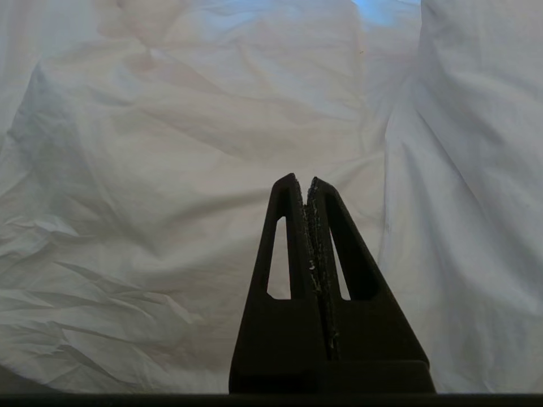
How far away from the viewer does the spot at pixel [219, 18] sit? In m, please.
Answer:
About 0.591 metres.
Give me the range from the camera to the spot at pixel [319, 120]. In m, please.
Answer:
About 0.373 metres.
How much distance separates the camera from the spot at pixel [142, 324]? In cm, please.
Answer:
About 36.7 centimetres.
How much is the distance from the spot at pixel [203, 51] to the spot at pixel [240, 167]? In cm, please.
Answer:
About 21.9 centimetres.
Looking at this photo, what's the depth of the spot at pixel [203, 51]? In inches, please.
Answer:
About 18.6 inches.
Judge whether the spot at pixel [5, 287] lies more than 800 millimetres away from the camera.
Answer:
No.
